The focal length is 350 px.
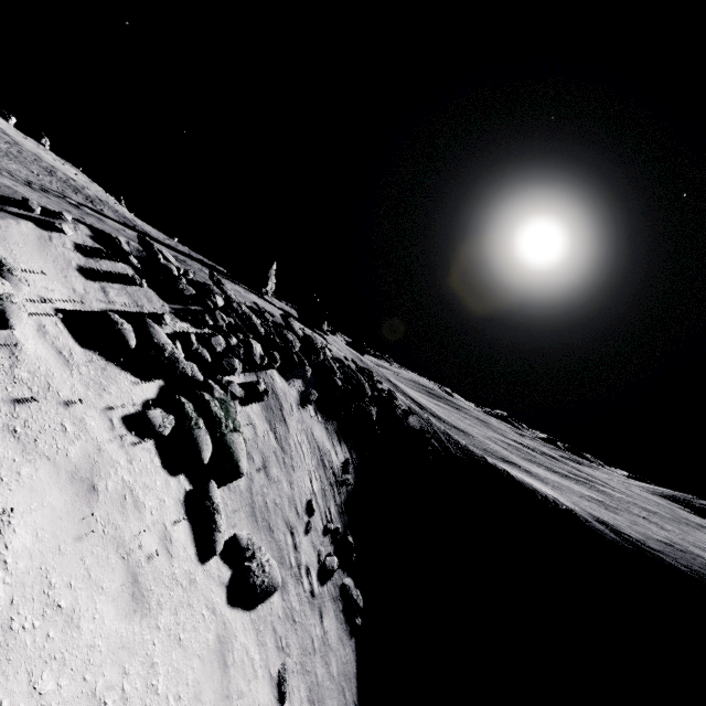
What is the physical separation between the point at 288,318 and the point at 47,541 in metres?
19.6

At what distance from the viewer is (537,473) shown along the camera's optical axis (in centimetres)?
7062

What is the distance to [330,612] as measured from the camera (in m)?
13.5

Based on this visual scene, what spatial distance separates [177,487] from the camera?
29.8 ft

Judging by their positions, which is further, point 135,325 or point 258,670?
point 135,325

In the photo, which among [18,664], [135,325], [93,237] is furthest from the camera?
[93,237]

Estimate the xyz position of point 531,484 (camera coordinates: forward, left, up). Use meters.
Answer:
(45.78, -23.11, -17.10)

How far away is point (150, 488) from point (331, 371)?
17013 millimetres

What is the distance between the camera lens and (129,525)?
724cm

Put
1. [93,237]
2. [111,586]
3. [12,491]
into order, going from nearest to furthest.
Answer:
[12,491]
[111,586]
[93,237]

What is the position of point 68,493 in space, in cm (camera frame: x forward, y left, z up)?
(630, 507, -251)

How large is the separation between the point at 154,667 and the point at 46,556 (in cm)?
304

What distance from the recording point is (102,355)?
877cm

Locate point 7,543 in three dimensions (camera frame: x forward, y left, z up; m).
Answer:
(5.12, 5.01, -2.76)

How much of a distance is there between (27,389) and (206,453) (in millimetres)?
4682

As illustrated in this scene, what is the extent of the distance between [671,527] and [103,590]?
9946cm

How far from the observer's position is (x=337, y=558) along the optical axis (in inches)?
623

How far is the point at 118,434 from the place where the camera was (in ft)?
26.1

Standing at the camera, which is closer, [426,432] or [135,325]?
[135,325]

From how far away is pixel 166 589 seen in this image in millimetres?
7457

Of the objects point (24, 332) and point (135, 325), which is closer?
point (24, 332)

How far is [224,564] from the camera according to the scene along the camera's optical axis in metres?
9.62

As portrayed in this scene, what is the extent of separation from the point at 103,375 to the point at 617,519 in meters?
73.3
